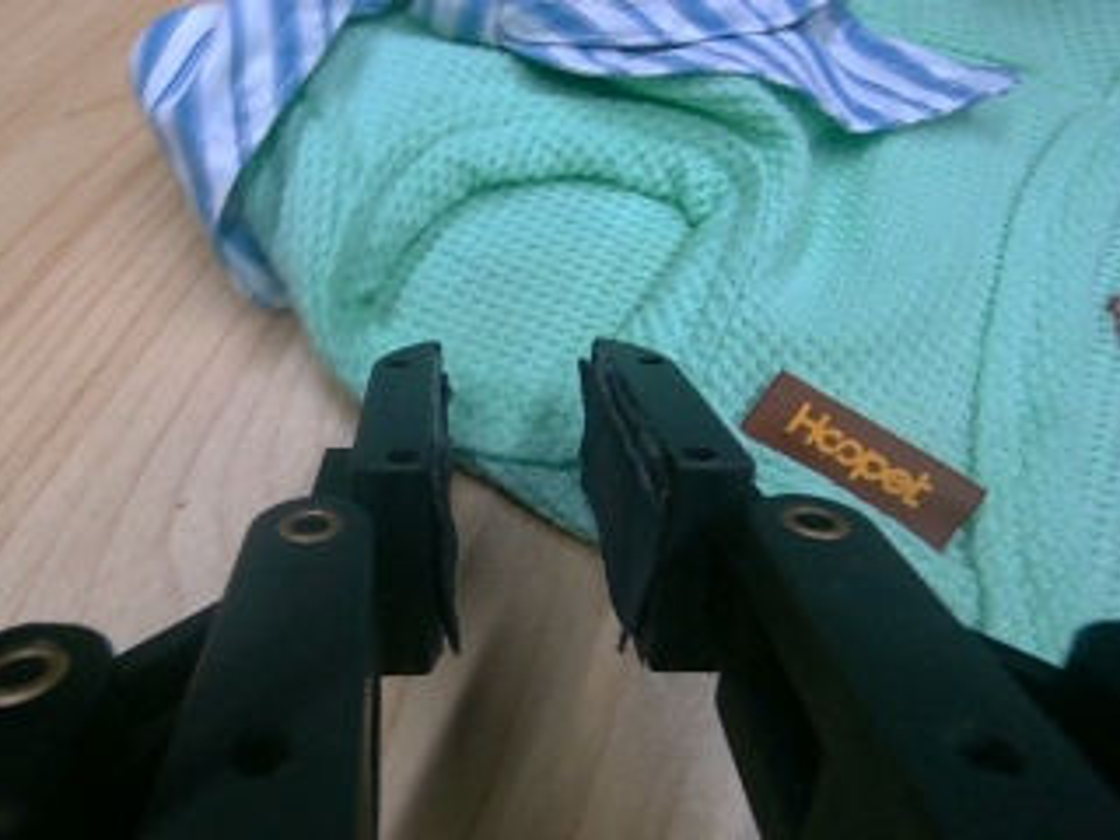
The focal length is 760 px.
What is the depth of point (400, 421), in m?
0.082
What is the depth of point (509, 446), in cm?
10.6
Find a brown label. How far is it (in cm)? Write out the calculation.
Location: (862, 460)
Edges: (762, 399), (963, 520)
Span in pixels = sqrt((963 - 762)^2 + (520 - 399)^2) = 235 px
True span: about 3.1 cm
Distance = focal length * true span / span in pixels = 760 * 3.1 / 235 = 10.0 cm
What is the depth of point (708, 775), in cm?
9.5
